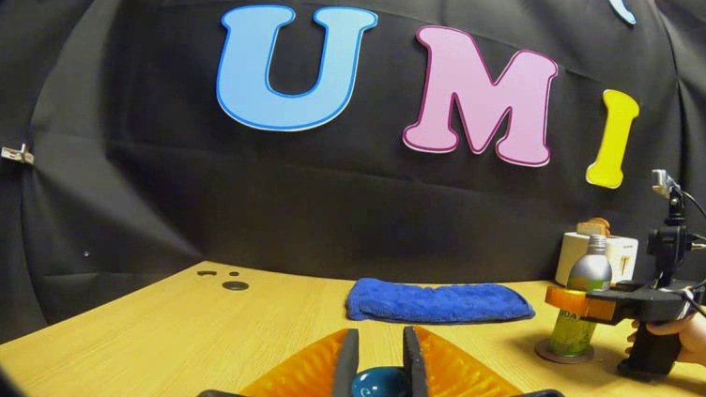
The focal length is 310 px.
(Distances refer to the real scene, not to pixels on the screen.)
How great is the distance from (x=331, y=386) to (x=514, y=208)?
644mm

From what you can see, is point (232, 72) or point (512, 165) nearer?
point (232, 72)

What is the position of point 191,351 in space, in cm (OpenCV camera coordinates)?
(-19.7, 20.5, 27.2)

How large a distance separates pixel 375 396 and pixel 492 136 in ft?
2.005

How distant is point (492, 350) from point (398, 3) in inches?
29.93

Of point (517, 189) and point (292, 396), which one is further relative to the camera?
point (517, 189)

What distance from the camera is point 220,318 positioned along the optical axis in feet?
1.259

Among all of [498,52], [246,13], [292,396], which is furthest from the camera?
[498,52]

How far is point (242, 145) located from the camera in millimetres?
560

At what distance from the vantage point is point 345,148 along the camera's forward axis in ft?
1.871

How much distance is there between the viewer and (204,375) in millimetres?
230

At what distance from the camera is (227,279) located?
57.2 cm

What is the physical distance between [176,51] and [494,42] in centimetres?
71.8

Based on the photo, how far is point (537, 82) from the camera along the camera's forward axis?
54.3cm

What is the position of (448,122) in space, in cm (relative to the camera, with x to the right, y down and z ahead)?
(19.2, -17.6, 56.3)

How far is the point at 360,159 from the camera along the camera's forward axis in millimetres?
576

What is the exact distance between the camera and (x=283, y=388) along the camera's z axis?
0.076 m

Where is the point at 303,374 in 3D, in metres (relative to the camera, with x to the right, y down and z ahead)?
(-0.019, 0.070, 0.086)

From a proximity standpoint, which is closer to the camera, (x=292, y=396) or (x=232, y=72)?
(x=292, y=396)

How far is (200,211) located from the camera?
23.20 inches

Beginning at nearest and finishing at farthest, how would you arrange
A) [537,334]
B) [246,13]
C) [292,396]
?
[292,396]
[537,334]
[246,13]

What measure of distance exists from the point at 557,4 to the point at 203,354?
1.121 meters

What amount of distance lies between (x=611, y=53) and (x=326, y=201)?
3.028ft
